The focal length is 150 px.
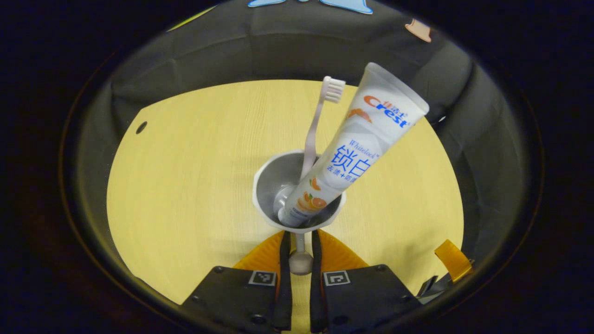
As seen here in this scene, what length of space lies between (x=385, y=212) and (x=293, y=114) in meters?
0.294

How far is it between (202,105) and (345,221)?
0.458 meters

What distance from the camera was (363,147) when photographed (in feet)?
0.236

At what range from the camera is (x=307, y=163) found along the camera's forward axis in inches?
4.69

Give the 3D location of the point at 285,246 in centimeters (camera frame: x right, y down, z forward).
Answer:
(-1.0, 7.7, 11.5)

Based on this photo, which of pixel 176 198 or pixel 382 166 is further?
pixel 382 166

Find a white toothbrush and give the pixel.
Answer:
(311, 144)

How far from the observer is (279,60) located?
372mm

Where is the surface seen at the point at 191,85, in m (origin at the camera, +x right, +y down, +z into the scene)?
(-0.423, -0.383, 0.388)

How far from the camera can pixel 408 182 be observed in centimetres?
25.2

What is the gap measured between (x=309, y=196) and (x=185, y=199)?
221mm

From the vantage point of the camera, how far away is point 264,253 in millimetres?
101

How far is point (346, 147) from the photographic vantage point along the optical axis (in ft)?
0.253

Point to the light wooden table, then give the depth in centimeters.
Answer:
(185, 185), 20.8 centimeters

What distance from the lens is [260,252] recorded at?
101mm

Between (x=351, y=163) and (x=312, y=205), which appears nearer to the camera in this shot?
(x=351, y=163)

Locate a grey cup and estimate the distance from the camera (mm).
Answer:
(274,183), 146 mm

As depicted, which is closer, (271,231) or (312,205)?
(312,205)

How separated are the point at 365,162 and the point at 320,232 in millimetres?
100

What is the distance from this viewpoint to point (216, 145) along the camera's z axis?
0.254m

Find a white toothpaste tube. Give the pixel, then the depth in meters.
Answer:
(367, 134), 0.068 meters
